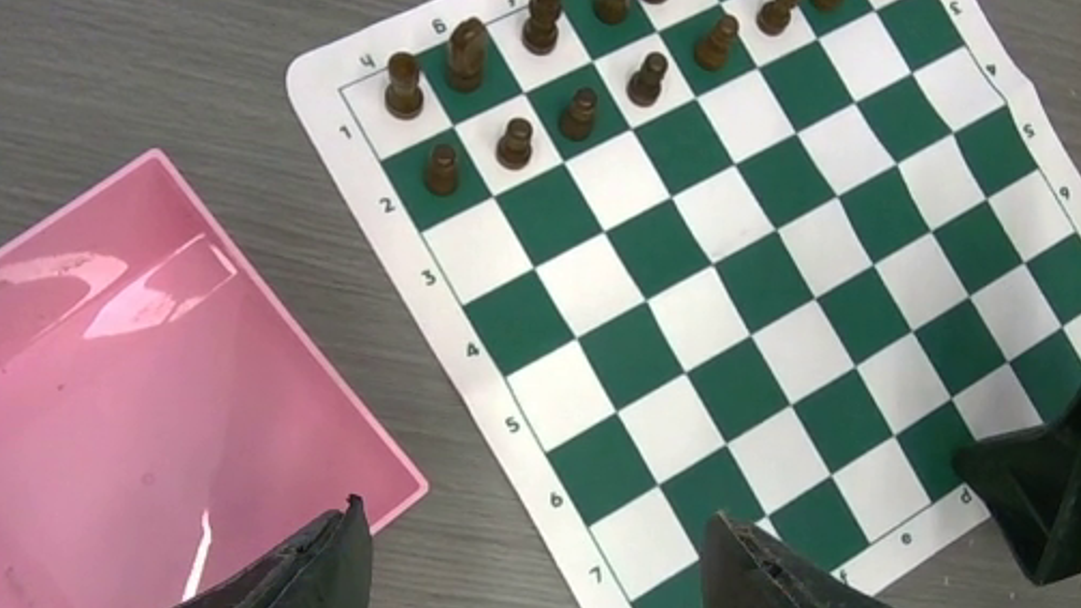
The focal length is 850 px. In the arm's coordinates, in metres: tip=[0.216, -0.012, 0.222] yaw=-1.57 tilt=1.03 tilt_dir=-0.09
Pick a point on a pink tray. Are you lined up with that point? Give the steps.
Pink tray: pixel (106, 417)
Where the gripper would land if lowered vertically: (467, 545)
Offset right in the picture ≈ -0.145 m
Offset up in the picture ≈ 0.050 m
Picture right, in the arm's axes = (cos(yaw), sin(yaw)) = (cos(-1.57), sin(-1.57)) = (0.001, -1.000)
Picture up, in the arm's axes = (-sin(yaw), cos(yaw)) = (1.000, 0.001)
Move = offset right × picture right + offset up × picture up = -0.145 × (0.001, -1.000) + 0.050 × (1.000, 0.001) = (0.050, 0.145) m
Target = tip + move = (0.216, -0.012) + (0.050, 0.145) = (0.266, 0.133) m
Distance to move = √(0.050² + 0.145²) = 0.153 m
Lined up (within 0.02 m)? 0.153 ≥ 0.02, so no
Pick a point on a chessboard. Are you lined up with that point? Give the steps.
Chessboard: pixel (736, 228)
Where the gripper would land if lowered vertically: (467, 545)
Offset right in the picture ≈ 0.122 m
Offset up in the picture ≈ 0.147 m
Picture right, in the arm's axes = (cos(yaw), sin(yaw)) = (cos(-1.57), sin(-1.57)) = (0.001, -1.000)
Picture up, in the arm's axes = (-sin(yaw), cos(yaw)) = (1.000, 0.001)
Move = offset right × picture right + offset up × picture up = 0.122 × (0.001, -1.000) + 0.147 × (1.000, 0.001) = (0.147, -0.122) m
Target = tip + move = (0.216, -0.012) + (0.147, -0.122) = (0.363, -0.134) m
Distance to move = √(0.147² + (-0.122)²) = 0.191 m
Lined up (within 0.02 m)? 0.191 ≥ 0.02, so no
